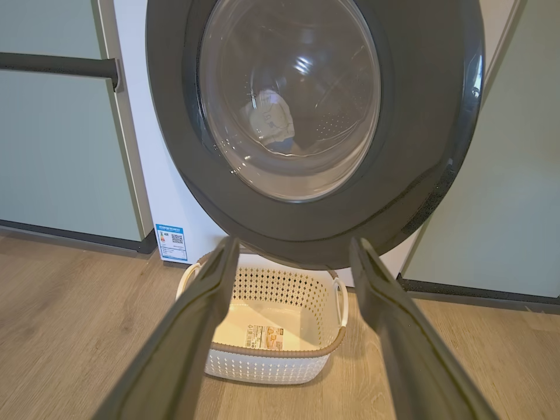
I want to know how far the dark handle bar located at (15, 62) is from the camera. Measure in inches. Estimated at 21.0 in.
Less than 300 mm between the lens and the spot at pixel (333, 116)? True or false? False.
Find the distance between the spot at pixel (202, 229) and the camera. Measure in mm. Roughly 690 mm.
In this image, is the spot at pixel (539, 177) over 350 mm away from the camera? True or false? True.
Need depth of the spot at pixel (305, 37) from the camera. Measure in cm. Close to 45.6 cm.
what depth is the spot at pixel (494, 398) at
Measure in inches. Its depth is about 22.2 in.
